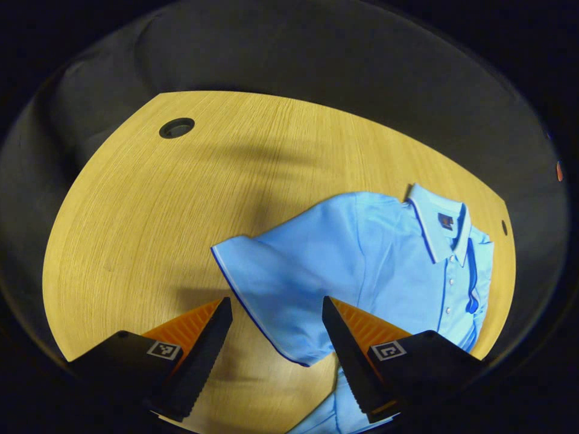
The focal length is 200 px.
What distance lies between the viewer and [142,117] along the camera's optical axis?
226mm

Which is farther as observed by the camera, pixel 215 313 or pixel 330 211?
pixel 330 211

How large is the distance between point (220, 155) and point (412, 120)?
34.6cm

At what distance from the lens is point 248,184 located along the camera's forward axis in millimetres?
200

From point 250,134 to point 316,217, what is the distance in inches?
6.08

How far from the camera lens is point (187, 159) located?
20.2cm

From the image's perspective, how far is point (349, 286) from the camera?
6.71 inches

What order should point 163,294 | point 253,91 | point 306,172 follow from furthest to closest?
point 253,91, point 306,172, point 163,294

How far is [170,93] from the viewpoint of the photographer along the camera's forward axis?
262 millimetres

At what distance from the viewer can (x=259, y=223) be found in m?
0.184

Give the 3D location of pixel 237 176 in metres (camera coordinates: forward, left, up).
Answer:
(0.202, 0.057, 0.051)

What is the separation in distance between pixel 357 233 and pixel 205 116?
284 millimetres

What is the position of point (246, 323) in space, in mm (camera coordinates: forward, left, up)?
(143, 36, -107)

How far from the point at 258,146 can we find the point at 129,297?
0.249 m

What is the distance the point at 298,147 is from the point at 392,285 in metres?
0.215

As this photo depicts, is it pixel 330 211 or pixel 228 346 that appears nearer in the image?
pixel 228 346

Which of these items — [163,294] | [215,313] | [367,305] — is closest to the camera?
[215,313]

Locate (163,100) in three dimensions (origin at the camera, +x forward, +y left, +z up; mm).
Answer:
(250, 241, 264)

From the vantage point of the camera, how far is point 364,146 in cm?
26.1

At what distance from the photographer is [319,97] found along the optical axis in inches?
11.15

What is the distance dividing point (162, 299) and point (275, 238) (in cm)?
13.1

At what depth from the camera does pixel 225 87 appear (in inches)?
10.88

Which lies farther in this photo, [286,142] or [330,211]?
[286,142]
